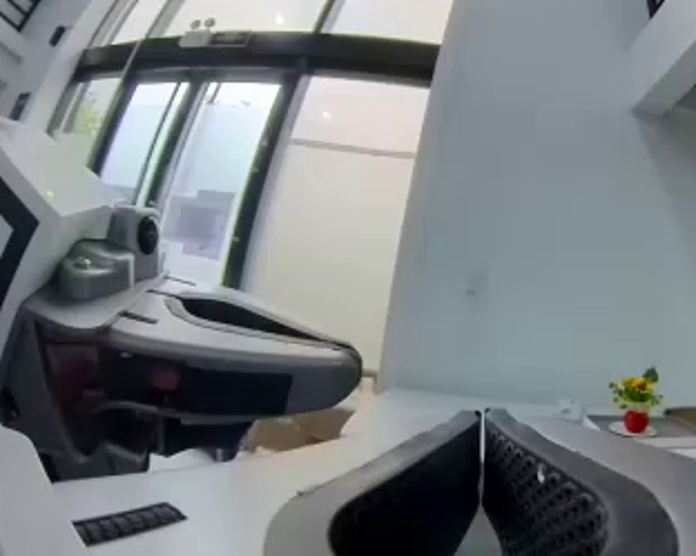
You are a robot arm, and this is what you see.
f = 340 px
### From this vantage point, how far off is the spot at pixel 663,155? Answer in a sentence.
Measured from the camera, the spot at pixel 663,155 is 118 cm away.

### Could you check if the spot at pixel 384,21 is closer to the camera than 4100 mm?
yes

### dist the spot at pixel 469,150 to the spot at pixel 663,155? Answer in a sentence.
The spot at pixel 469,150 and the spot at pixel 663,155 are 111 cm apart.

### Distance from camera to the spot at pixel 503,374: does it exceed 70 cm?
yes

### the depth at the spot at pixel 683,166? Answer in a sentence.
In camera coordinates, the spot at pixel 683,166 has a depth of 114 cm.

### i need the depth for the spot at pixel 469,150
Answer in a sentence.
The distance from the camera to the spot at pixel 469,150 is 148 cm.

